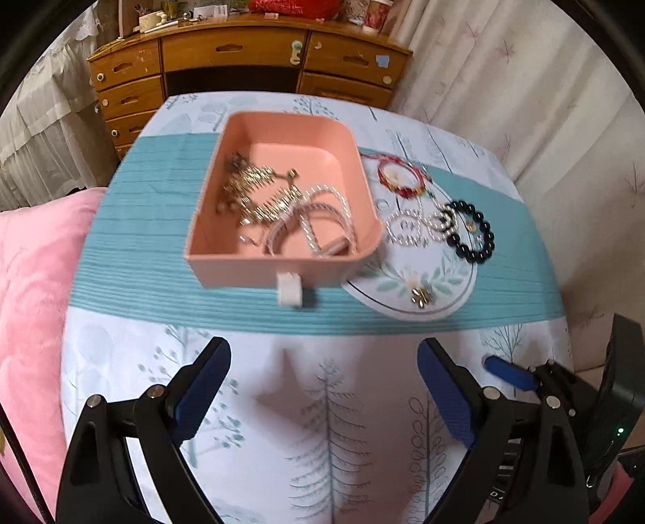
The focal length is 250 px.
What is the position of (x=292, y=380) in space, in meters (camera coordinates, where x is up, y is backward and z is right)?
(-0.076, -0.164, -0.020)

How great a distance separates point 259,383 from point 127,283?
13.8 cm

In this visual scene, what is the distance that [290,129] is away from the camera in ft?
0.783

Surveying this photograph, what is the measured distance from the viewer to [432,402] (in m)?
0.175

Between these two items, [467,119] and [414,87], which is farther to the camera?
[414,87]

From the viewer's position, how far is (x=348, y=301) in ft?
0.648

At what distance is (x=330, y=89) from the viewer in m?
0.700

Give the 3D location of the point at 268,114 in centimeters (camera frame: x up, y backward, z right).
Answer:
(16.7, -21.8, -5.5)

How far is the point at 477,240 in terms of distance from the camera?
0.267m

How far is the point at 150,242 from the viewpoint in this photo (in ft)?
0.593

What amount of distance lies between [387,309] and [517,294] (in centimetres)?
20.6

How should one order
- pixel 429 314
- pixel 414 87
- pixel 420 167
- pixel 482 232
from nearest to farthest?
1. pixel 429 314
2. pixel 482 232
3. pixel 420 167
4. pixel 414 87

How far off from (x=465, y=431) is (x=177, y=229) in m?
0.237

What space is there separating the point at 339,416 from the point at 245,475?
84mm

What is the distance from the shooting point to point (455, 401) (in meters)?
0.071

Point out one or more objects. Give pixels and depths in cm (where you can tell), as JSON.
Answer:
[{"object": "pearl strand", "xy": [327, 202]}, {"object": "gold necklace", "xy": [258, 194]}, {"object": "curtain", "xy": [544, 101]}, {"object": "pink cushion", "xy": [28, 302]}, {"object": "red bracelet", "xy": [403, 179]}, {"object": "pink tray", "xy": [258, 270], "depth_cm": 15.9}]

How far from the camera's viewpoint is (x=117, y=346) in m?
0.140
